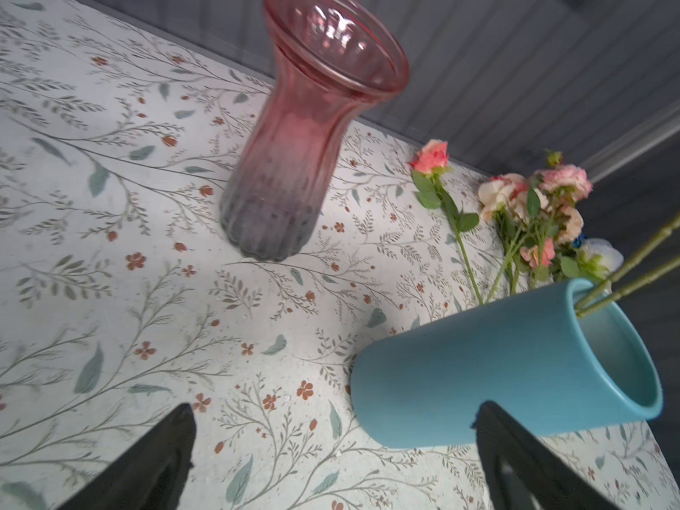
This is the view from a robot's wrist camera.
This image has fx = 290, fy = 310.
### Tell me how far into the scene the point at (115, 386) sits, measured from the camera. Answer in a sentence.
Relative to the camera, the point at (115, 386) sits at a depth of 21.6 cm.

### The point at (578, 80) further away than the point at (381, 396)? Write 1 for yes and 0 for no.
1

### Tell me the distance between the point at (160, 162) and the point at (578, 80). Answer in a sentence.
From the point at (160, 162) to the point at (578, 80) it is 70.5 cm.

